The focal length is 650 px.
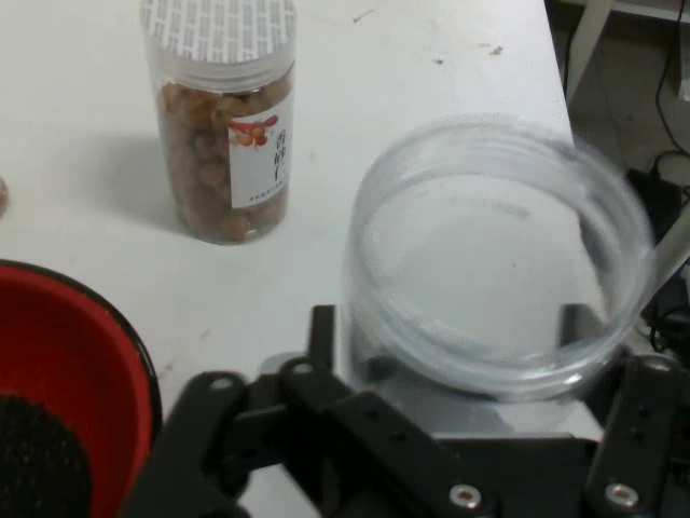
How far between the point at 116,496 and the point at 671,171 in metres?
1.217

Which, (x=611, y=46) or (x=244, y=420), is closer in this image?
(x=244, y=420)

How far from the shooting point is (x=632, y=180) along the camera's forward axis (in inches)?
44.59

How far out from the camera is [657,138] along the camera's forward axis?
4.156 feet

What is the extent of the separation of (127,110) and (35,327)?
0.179 metres

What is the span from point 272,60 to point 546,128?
230 mm

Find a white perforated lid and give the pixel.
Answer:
(220, 30)

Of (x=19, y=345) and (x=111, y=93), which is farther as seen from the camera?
(x=111, y=93)

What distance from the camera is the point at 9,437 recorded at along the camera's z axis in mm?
268

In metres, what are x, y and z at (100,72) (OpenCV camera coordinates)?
(-0.155, -0.117, 0.416)

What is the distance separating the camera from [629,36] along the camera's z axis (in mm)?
1444

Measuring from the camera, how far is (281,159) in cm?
31.7

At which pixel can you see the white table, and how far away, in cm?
[86,140], 38.1 cm

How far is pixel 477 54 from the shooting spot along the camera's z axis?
18.42 inches

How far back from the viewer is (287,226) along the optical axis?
14.17 inches

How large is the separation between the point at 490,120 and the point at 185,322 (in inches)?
9.33

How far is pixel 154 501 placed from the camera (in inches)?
3.86

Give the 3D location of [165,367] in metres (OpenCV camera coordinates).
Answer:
(-0.084, 0.051, 0.304)

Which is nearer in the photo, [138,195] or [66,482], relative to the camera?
[66,482]
